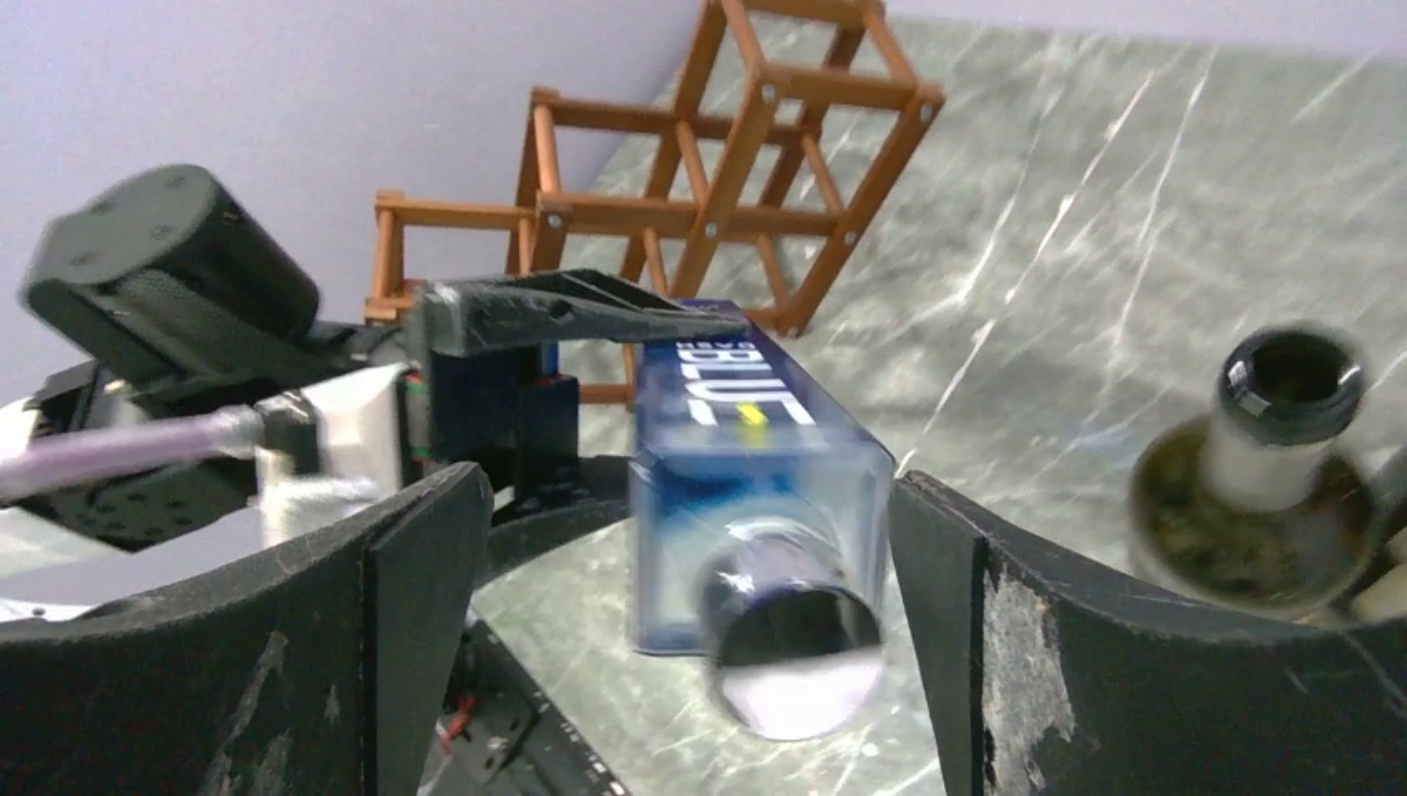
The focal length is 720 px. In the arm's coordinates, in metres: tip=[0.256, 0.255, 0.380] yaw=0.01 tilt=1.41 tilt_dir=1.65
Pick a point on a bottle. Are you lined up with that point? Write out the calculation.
Bottle: at (1258, 534)
Where the gripper would land if lowered vertically: (979, 698)
Gap right in the image ≈ 0.125 m
Gap up in the image ≈ 0.018 m
Image right, in the arm's axes = (cos(yaw), sin(yaw)) = (cos(0.01), sin(0.01)) = (1.000, 0.010)
Image up, in the arm's axes = (-sin(yaw), cos(yaw)) = (-0.010, 1.000)
Move = gap right * image right + gap up * image up = 0.125 * (1.000, 0.010) + 0.018 * (-0.010, 1.000) = (0.125, 0.019) m
New position = tip + move = (0.256, 0.255) + (0.125, 0.019) = (0.381, 0.274) m
Length of the move = sqrt(0.125^2 + 0.019^2) = 0.126 m
Lined up (within 0.02 m)? 0.126 >= 0.02, so no
